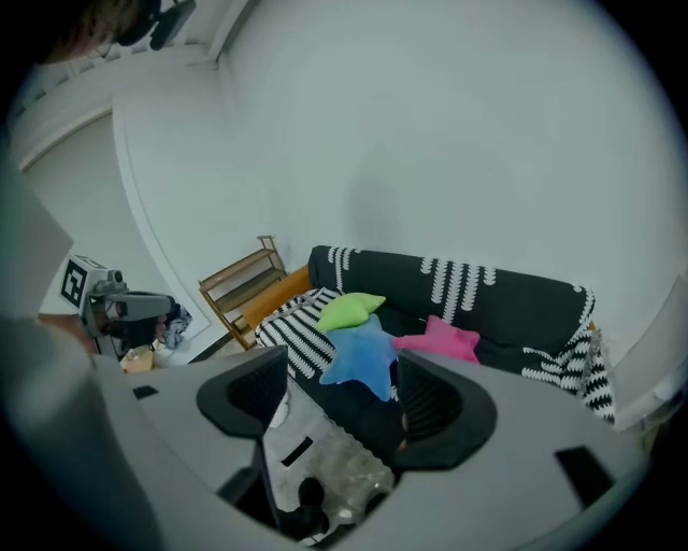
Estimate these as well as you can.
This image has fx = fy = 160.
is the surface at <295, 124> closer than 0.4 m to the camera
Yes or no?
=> No
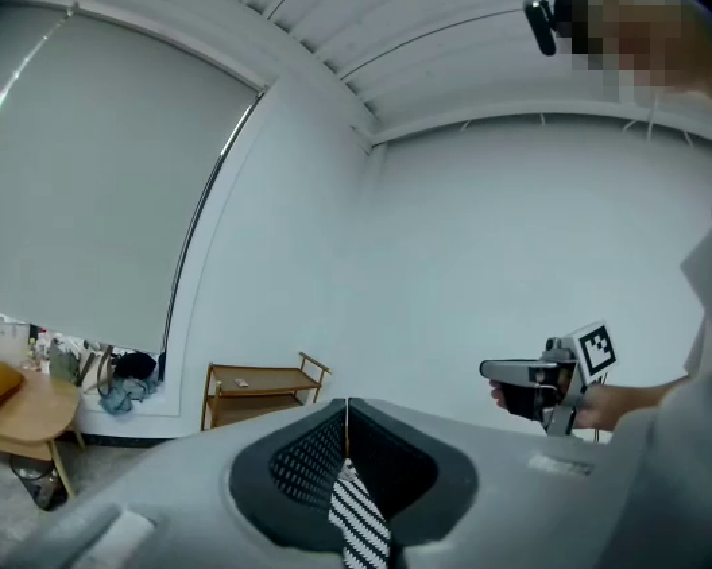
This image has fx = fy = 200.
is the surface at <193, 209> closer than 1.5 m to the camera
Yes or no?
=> Yes
